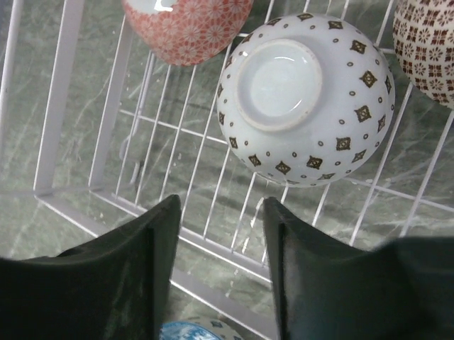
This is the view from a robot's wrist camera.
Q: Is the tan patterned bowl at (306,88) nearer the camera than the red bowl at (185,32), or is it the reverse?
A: tan patterned bowl
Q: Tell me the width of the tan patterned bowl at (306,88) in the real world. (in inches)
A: 3.8
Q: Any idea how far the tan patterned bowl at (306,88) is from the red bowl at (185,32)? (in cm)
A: 10.9
